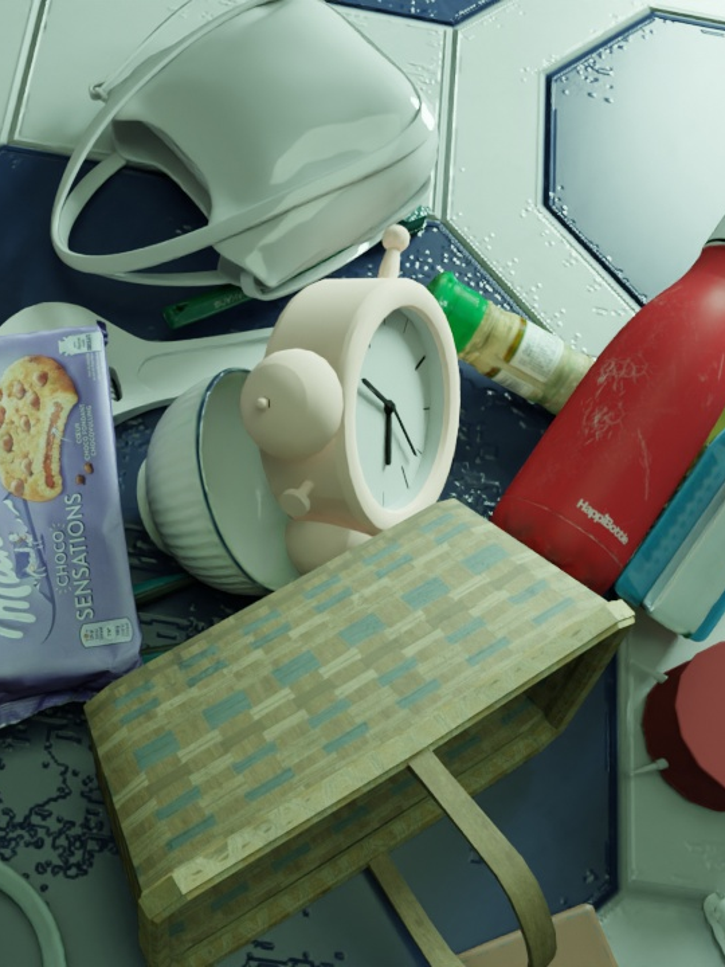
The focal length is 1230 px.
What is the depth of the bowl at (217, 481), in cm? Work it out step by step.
Opposite edges: (202, 382), (260, 596)
Physical size across the view: about 11.5 cm
Size in the image = sqrt((260 - 202)^2 + (596 - 382)^2) = 222 px
Depth = focal length * physical size / size in the image = 1230 * 11.5 / 222 = 63.7 cm
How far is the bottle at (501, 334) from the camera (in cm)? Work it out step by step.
Opposite edges: (428, 288), (582, 378)
Physical size across the view: about 10.4 cm
Size in the image = sqrt((582 - 428)^2 + (378 - 288)^2) = 178 px
Depth = focal length * physical size / size in the image = 1230 * 10.4 / 178 = 71.9 cm
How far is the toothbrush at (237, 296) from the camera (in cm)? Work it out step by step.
Opposite edges: (165, 320), (434, 216)
Physical size across the view: about 17.1 cm
Size in the image = sqrt((434 - 165)^2 + (320 - 216)^2) = 288 px
Depth = focal length * physical size / size in the image = 1230 * 17.1 / 288 = 73.0 cm
